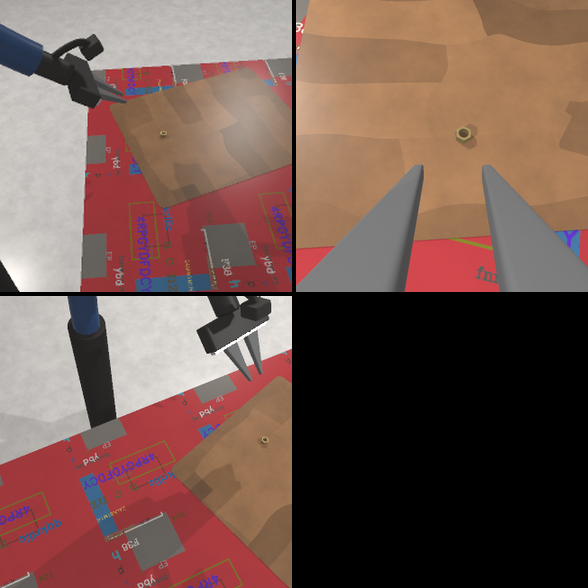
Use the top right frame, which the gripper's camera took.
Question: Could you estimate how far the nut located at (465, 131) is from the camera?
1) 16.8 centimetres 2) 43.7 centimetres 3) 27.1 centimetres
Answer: 3) 27.1 centimetres

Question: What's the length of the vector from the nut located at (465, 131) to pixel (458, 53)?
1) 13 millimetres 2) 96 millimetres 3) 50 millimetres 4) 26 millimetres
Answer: 2) 96 millimetres

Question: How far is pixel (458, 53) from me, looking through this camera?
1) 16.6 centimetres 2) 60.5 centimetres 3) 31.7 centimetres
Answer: 3) 31.7 centimetres

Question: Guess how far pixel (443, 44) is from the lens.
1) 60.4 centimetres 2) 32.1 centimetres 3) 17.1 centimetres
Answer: 2) 32.1 centimetres

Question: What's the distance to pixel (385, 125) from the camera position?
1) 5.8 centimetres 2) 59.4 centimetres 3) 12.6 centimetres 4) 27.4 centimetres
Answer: 4) 27.4 centimetres

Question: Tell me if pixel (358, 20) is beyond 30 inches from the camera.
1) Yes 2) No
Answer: 2) No

